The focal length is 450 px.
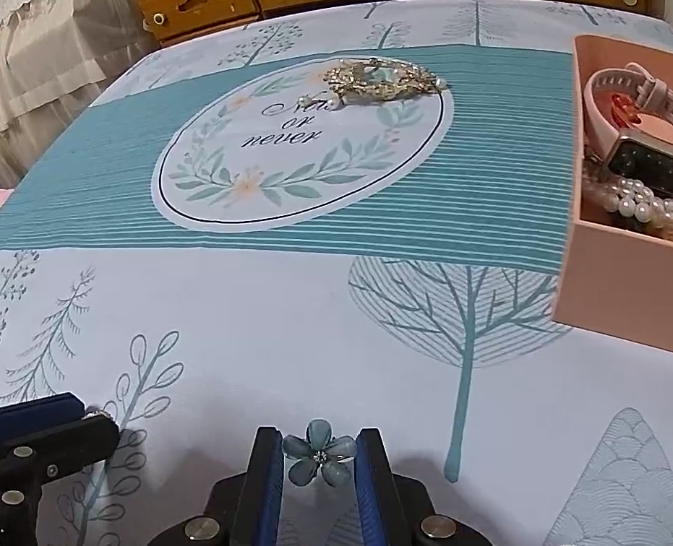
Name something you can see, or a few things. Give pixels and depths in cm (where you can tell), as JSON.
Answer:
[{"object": "watch", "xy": [651, 169], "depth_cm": 14.8}, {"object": "small blue flower", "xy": [319, 454], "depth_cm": 12.7}, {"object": "pearl bracelet", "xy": [651, 205]}, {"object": "pink box", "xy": [658, 274], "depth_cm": 10.9}]

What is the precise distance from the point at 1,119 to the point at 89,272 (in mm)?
1634

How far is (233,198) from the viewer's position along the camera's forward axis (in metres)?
0.24

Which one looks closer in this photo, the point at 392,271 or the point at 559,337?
the point at 559,337

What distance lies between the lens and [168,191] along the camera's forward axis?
267mm

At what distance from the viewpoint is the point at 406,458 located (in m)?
0.13

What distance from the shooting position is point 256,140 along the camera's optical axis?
0.907ft

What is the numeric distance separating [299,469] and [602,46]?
0.27 metres

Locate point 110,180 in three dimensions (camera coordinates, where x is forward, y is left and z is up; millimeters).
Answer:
(308, 173, 77)

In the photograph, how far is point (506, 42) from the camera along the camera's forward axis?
0.31 metres

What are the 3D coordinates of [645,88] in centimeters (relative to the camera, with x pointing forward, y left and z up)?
(16.1, -14.7, 9.4)

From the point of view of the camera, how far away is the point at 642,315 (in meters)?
0.12

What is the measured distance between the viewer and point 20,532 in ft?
0.24

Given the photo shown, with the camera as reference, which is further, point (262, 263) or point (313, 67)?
point (313, 67)

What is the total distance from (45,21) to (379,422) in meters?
1.47

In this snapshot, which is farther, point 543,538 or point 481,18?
point 481,18

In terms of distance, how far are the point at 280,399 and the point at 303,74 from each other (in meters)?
0.27

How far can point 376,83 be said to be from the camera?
11.19 inches
